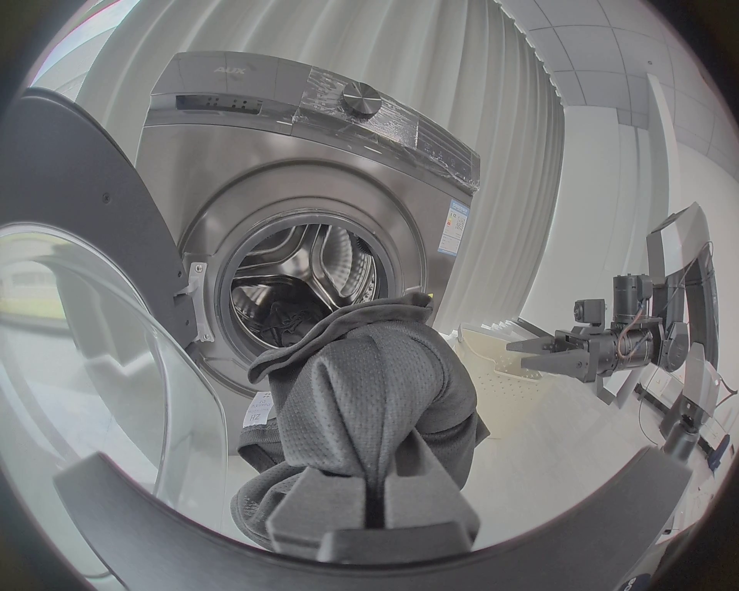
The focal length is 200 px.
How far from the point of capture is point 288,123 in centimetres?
19.6

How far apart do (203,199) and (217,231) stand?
47 millimetres

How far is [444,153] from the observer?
0.994 feet

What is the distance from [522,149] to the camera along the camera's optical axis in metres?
0.985

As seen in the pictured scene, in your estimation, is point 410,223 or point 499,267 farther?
point 499,267

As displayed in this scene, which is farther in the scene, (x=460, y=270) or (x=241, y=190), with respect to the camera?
(x=460, y=270)

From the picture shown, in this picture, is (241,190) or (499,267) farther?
(499,267)

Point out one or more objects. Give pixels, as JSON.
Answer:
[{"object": "panelled ceiling", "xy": [617, 45]}]

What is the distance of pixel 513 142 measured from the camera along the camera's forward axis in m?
0.925

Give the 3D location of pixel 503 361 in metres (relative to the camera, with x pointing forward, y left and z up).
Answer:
(0.742, -0.586, -0.291)

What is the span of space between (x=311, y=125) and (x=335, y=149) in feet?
0.150

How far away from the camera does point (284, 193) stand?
24.1 cm

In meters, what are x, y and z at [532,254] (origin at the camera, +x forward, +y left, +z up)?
(1.600, -1.621, 0.396)

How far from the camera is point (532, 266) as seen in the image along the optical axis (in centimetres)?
171.5

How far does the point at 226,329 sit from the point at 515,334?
8.019ft

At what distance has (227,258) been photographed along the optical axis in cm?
24.0

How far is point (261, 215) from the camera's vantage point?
0.241m

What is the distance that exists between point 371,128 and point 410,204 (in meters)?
0.139
